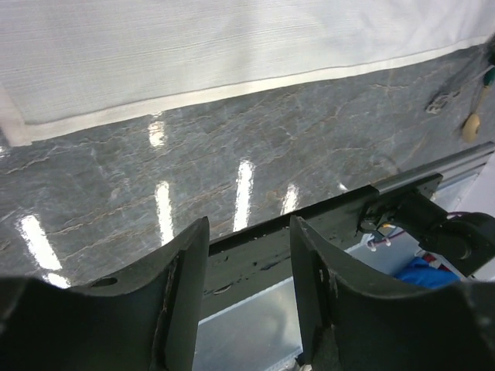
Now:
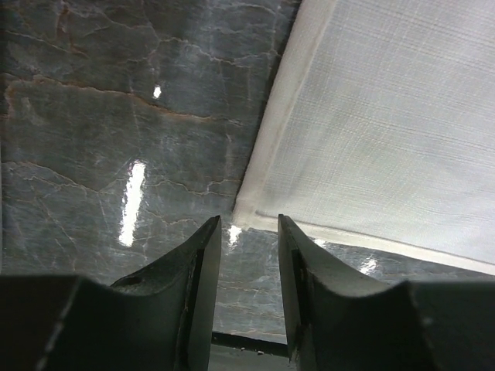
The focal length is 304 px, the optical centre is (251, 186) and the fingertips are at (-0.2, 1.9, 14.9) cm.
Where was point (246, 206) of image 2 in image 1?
[10, 120]
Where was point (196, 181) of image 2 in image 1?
out of view
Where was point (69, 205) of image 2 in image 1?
out of view
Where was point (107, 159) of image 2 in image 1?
out of view
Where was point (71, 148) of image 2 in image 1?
out of view
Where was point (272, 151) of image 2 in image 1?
out of view
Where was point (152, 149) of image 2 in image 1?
out of view
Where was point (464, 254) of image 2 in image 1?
[240, 79]
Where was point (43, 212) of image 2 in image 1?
out of view
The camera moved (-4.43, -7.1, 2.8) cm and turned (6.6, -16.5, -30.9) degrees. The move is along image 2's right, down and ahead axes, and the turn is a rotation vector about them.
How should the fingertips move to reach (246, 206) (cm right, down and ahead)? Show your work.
In image 1: (10, 120)
Lens distortion: small
Corrected for the turn = (10, 120) rotated by (-6.6, 16.5, 30.9) degrees = (176, 87)
Parallax in y = 87 - 206 = -119 px
Pixels from centre = 87 - 186 = -99 px
Depth = (focal length · move down - pixels from centre · move ahead) / parallax = (304 · (-7.1) - (-99) · 2.8) / (-119) = (-2158.4 - (-277.2)) / (-119) = -1881.2 / (-119) = 15.8 cm
Right of the camera = (x - centre x) · depth / focal length = (246 - 251) · 15.8 / 304 = -0.3 cm
Down from the camera = (y - centre y) · depth / focal length = (206 - 186) · 15.8 / 304 = 1.0 cm
From the fingertips = (right, down, depth) - fingertips = (-0.3, 1.0, 15.8) - (-0.2, 1.9, 14.9) = (-0.1, -0.9, 0.9) cm
Between the fingers? maybe
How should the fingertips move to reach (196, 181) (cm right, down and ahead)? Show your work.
In image 1: out of view, so can't triangulate
Depth ≈ 15.0 cm
Right of the camera = (x - centre x) · depth / focal length = (196 - 251) · 15.0 / 304 = -2.7 cm
Down from the camera = (y - centre y) · depth / focal length = (181 - 186) · 15.0 / 304 = -0.2 cm
From the fingertips = (right, down, depth) - fingertips = (-2.7, -0.2, 15.0) - (-0.2, 1.9, 14.9) = (-2.5, -2.1, 0.1) cm
Between the fingers? no
